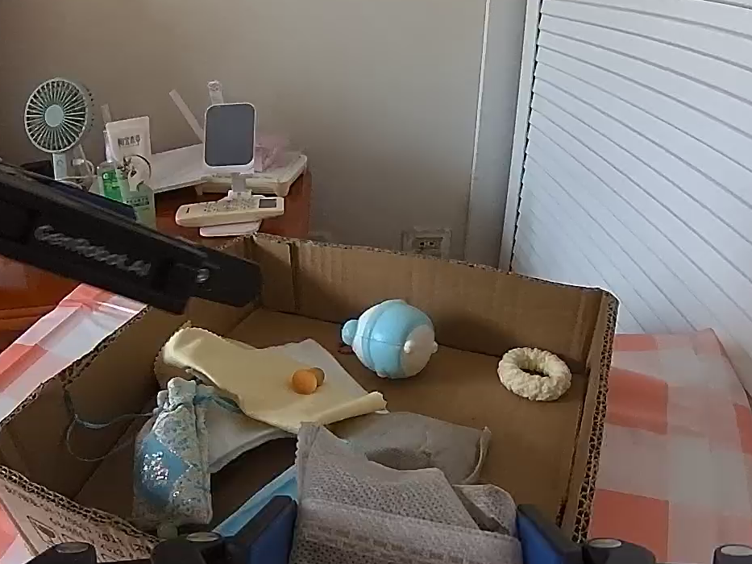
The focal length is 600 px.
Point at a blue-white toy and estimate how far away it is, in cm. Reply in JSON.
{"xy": [390, 337], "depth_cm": 33.4}
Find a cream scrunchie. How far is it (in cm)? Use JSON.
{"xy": [533, 374], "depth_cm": 36.8}
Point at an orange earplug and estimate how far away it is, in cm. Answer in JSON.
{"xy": [307, 379], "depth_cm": 30.7}
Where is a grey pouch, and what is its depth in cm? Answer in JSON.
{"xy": [426, 446], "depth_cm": 27.7}
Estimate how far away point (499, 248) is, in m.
1.02
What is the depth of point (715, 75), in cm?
38.9
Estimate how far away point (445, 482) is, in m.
0.15
